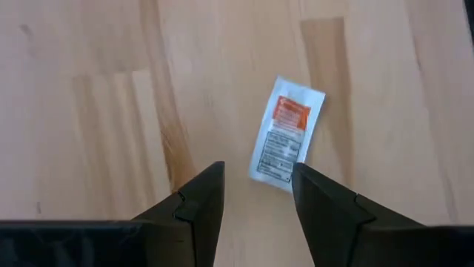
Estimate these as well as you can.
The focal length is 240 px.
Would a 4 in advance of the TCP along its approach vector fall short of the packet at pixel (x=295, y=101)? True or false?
False.
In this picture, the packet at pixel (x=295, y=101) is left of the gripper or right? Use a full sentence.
The side of the gripper that the packet at pixel (x=295, y=101) is on is the right.
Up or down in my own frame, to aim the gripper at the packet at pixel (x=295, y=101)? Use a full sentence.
In the end effector's frame, the vertical direction toward the packet at pixel (x=295, y=101) is up.
